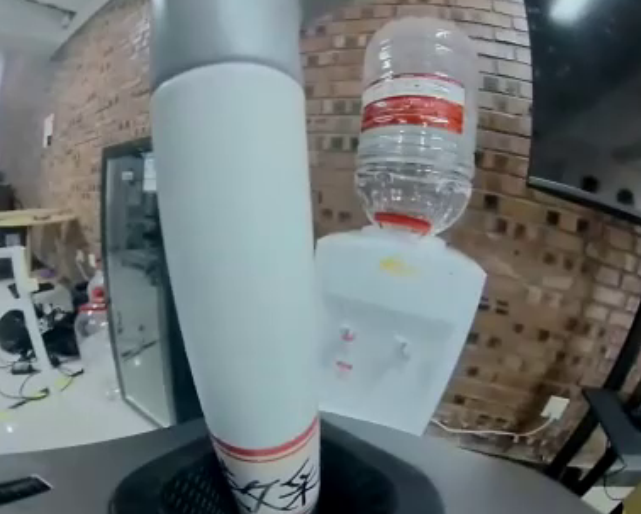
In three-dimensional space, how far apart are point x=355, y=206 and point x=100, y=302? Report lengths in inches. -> 40.8 inches
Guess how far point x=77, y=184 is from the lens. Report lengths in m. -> 1.438 meters
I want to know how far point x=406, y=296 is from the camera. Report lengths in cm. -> 43.7 centimeters
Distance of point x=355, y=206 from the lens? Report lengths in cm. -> 85.5 centimeters
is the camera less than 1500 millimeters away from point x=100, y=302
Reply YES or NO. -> YES
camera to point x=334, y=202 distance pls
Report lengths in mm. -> 874 millimeters
